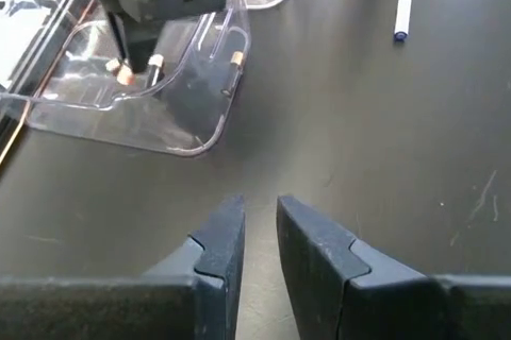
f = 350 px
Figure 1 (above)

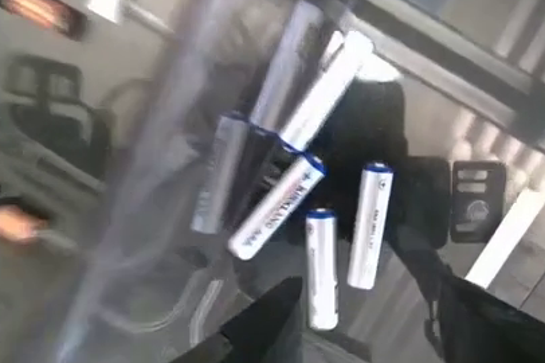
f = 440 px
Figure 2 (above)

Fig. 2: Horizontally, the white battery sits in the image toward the right.
